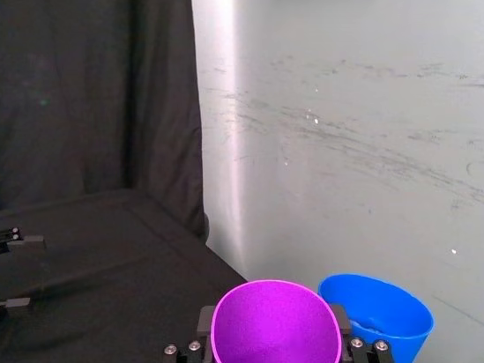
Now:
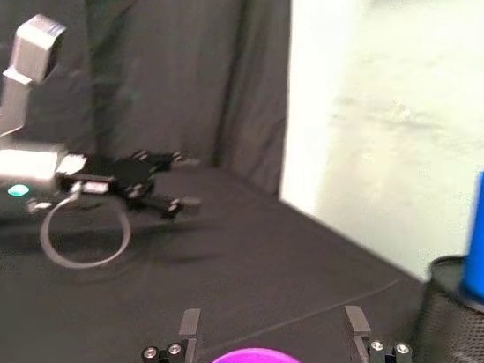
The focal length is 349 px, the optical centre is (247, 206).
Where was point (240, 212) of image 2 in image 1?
[134, 256]
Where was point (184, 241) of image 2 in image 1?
[53, 315]
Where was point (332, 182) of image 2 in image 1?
[258, 189]
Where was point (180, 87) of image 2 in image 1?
[69, 107]
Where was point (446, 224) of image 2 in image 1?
[361, 239]
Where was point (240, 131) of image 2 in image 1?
[151, 145]
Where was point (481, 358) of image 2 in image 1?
out of view
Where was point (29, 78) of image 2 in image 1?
out of view
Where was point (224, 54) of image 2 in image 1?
[117, 64]
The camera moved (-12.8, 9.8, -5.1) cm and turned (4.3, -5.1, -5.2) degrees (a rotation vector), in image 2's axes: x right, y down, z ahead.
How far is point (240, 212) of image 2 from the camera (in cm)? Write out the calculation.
Same point in image 1: (134, 256)
Lens distortion: small
Without the rotation = (134, 256) rotated by (-4.3, 5.1, 5.2) degrees = (161, 272)
Parallax in x = 161 - 240 = -79 px
Pixels from centre = 161 - 247 = -86 px
Depth = (focal length × move right - pixels from centre × move ahead) / parallax = (349 × (-12.8) - (-86) × (-5.1)) / (-79) = (-4467.2 - 438.6) / (-79) = -4905.8 / (-79) = 62.1 cm
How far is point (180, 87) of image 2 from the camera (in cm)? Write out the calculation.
Same point in image 1: (69, 107)
Lens distortion: small
Without the rotation = (69, 107) rotated by (-4.3, 5.1, 5.2) degrees = (117, 125)
Parallax in x = 117 - 180 = -63 px
Pixels from centre = 117 - 247 = -130 px
Depth = (focal length × move right - pixels from centre × move ahead) / parallax = (349 × (-12.8) - (-130) × (-5.1)) / (-63) = (-4467.2 - 663) / (-63) = -5130.2 / (-63) = 81.4 cm
